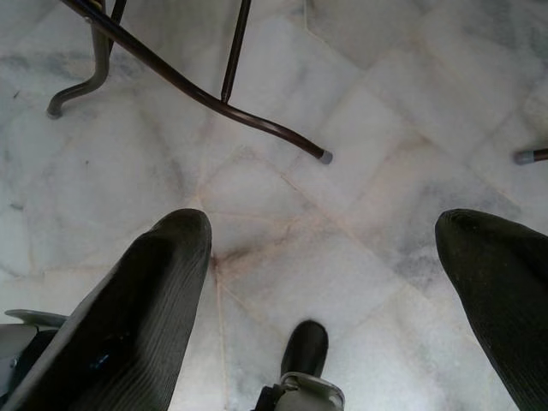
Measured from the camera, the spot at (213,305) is 26.2 inches away.
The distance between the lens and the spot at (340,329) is 25.0 inches.
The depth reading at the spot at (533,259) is 2.5 inches.
